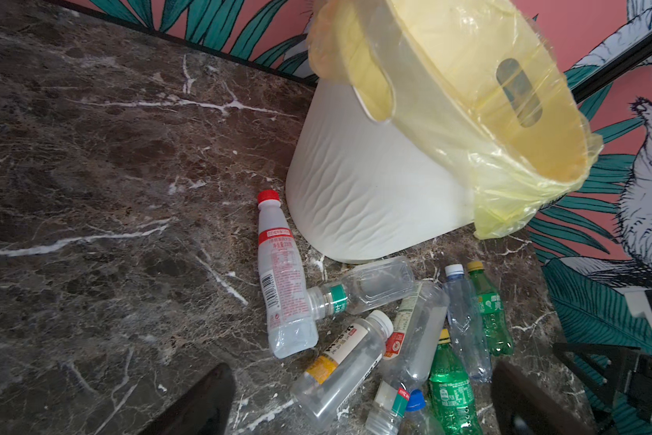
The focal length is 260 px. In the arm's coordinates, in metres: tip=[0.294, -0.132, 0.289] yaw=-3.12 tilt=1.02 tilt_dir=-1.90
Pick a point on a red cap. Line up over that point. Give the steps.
Red cap: at (265, 195)
Going straight down, the gripper lands at: (249, 369)
Gap right in the picture ≈ -0.019 m, after correcting for the viewing angle (in raw pixels, the point is right of the landing spot)
Gap up in the picture ≈ 0.202 m
Picture right, in the arm's axes = (cos(yaw), sin(yaw)) = (cos(-3.12), sin(-3.12)) = (-1.000, -0.022)
Picture up, in the arm's axes = (-sin(yaw), cos(yaw)) = (0.022, -1.000)
Move = gap right * picture right + gap up * picture up = -0.019 * (-1.000, -0.022) + 0.202 * (0.022, -1.000) = (0.023, -0.202) m
New position = tip + move = (0.294, -0.132) + (0.023, -0.202) = (0.317, -0.334) m
Length of the move = sqrt(0.023^2 + (-0.202)^2) = 0.203 m
Lined up already (within 0.02 m)? 0.203 >= 0.02, so no
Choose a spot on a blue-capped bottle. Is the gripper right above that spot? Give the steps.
Blue-capped bottle: at (421, 432)
Going straight down, the gripper lands at: (249, 369)
Gap right in the picture ≈ 0.221 m
Gap up in the picture ≈ -0.073 m
Picture right, in the arm's axes = (cos(yaw), sin(yaw)) = (cos(-3.12), sin(-3.12)) = (-1.000, -0.022)
Picture up, in the arm's axes = (-sin(yaw), cos(yaw)) = (0.022, -1.000)
Move = gap right * picture right + gap up * picture up = 0.221 * (-1.000, -0.022) + (-0.073) * (0.022, -1.000) = (-0.223, 0.068) m
New position = tip + move = (0.294, -0.132) + (-0.223, 0.068) = (0.071, -0.064) m
Length of the move = sqrt((-0.223)^2 + 0.068^2) = 0.233 m
Lined up (within 0.02 m)? 0.233 >= 0.02, so no
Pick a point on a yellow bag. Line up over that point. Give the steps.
Yellow bag: at (450, 67)
Going straight down, the gripper lands at: (249, 369)
Gap right in the picture ≈ 0.169 m
Gap up in the picture ≈ 0.346 m
Picture right, in the arm's axes = (cos(yaw), sin(yaw)) = (cos(-3.12), sin(-3.12)) = (-1.000, -0.022)
Picture up, in the arm's axes = (-sin(yaw), cos(yaw)) = (0.022, -1.000)
Move = gap right * picture right + gap up * picture up = 0.169 * (-1.000, -0.022) + 0.346 * (0.022, -1.000) = (-0.161, -0.350) m
New position = tip + move = (0.294, -0.132) + (-0.161, -0.350) = (0.133, -0.482) m
Length of the move = sqrt((-0.161)^2 + (-0.350)^2) = 0.385 m
Lined up already (within 0.02 m)? 0.385 >= 0.02, so no
